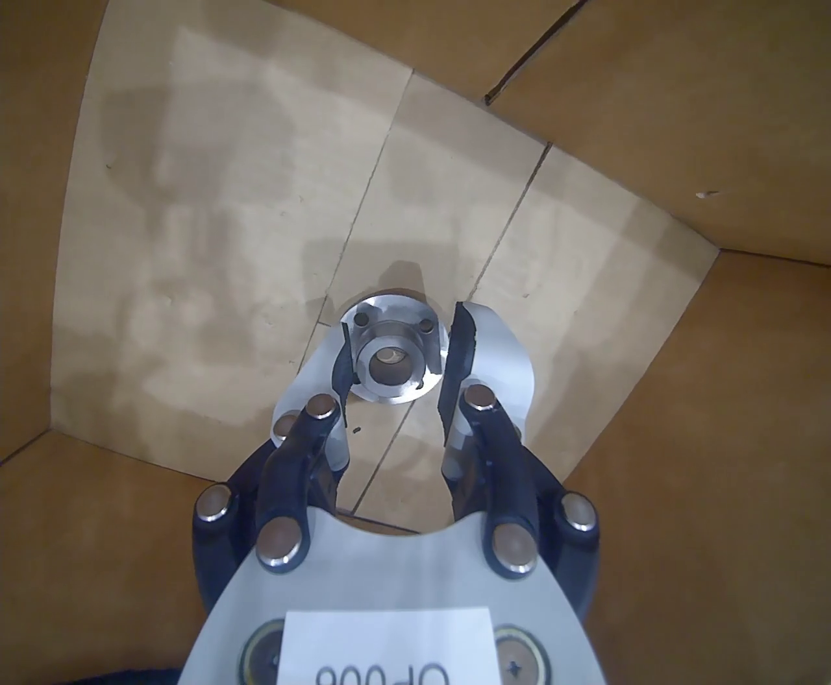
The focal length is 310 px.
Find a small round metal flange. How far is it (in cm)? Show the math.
Pixel: (417, 336)
Edges: (387, 293), (404, 402)
Apparent size = √((404 − 387)² + (402 − 293)²) = 110 px
Physical size ≈ 4.8 cm
Distance from the camera = focal length × physical size / apparent size = 310 × 4.8 / 110 = 13.5 cm
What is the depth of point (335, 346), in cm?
10.8
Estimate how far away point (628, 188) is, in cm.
13.2
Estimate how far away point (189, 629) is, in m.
0.112
